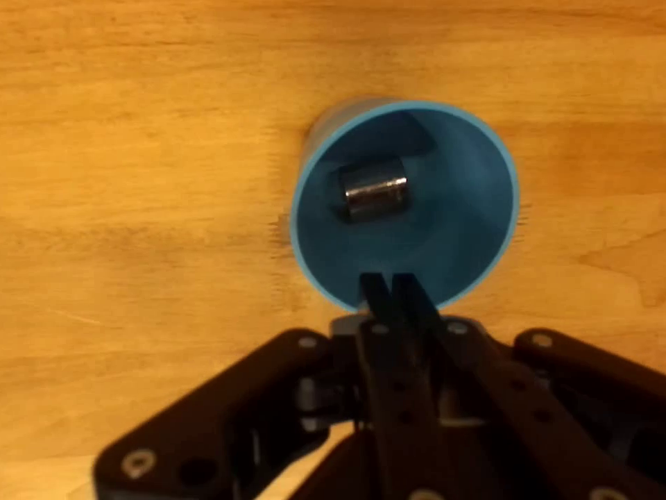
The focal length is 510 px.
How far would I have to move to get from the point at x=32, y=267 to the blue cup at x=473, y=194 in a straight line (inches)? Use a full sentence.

The vector from the point at x=32, y=267 to the blue cup at x=473, y=194 has a length of 8.5 in.

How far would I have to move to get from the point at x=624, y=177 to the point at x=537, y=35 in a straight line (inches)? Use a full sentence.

The vector from the point at x=624, y=177 to the point at x=537, y=35 has a length of 3.5 in.

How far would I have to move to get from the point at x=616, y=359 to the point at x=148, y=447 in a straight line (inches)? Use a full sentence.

The vector from the point at x=616, y=359 to the point at x=148, y=447 has a length of 4.0 in.

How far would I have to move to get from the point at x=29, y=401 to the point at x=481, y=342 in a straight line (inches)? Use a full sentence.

The vector from the point at x=29, y=401 to the point at x=481, y=342 has a length of 10.7 in.

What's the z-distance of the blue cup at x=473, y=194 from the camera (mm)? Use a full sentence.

From the lens, the blue cup at x=473, y=194 is about 205 mm away.

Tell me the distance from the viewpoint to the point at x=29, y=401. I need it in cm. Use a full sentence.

The point at x=29, y=401 sits 28.5 cm from the camera.

